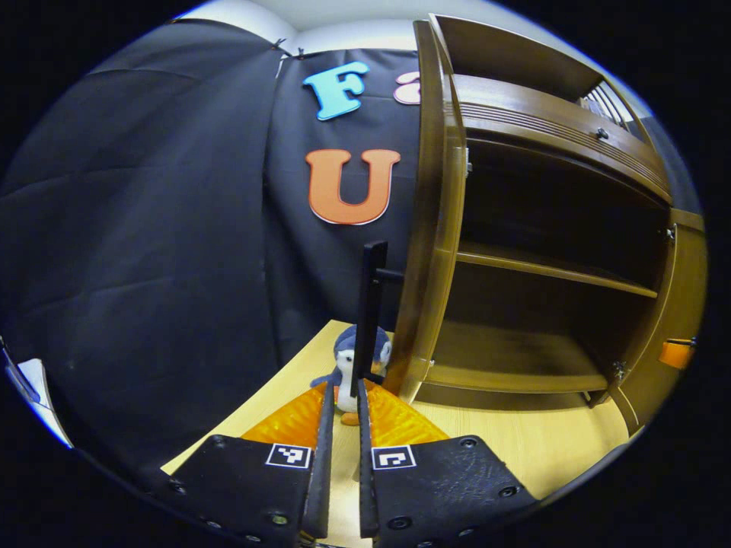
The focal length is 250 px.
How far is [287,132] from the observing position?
685mm

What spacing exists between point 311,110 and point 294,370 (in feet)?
3.173

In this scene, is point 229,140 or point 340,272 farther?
point 340,272

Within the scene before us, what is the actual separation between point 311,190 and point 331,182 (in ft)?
0.243

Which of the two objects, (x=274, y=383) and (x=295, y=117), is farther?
(x=295, y=117)

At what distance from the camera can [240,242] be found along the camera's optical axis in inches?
26.28

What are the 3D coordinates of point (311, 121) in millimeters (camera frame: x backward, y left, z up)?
(-701, 186, 627)

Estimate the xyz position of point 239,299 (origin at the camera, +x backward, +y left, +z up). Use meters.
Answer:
(-0.696, 0.399, -0.092)

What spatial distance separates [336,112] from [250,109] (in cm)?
30.7

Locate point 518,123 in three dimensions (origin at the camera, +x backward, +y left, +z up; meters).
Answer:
(-0.247, -0.240, 0.263)

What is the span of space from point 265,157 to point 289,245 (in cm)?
37.8

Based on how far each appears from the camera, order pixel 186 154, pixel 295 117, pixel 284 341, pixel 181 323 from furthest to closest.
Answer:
pixel 284 341
pixel 295 117
pixel 181 323
pixel 186 154

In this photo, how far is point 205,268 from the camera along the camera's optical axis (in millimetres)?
577

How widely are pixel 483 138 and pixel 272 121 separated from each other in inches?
29.26

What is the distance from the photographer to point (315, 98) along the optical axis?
0.679m

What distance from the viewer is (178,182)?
0.447 metres

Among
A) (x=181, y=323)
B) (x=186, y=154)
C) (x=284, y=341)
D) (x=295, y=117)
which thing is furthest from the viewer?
(x=284, y=341)

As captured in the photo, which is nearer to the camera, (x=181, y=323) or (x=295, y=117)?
(x=181, y=323)

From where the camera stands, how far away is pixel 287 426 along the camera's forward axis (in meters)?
0.082

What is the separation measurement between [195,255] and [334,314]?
53.9 centimetres

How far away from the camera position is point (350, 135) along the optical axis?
2.324ft

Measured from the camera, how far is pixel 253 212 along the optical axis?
688mm

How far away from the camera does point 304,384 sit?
0.486 metres
